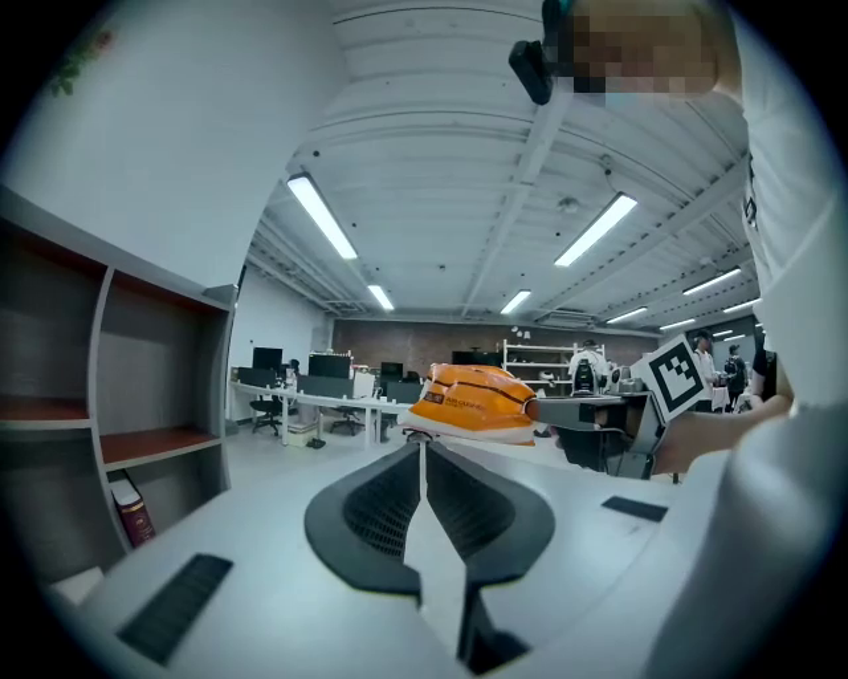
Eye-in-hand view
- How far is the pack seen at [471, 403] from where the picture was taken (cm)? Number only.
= 19.5
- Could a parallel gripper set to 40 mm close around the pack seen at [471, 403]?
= no
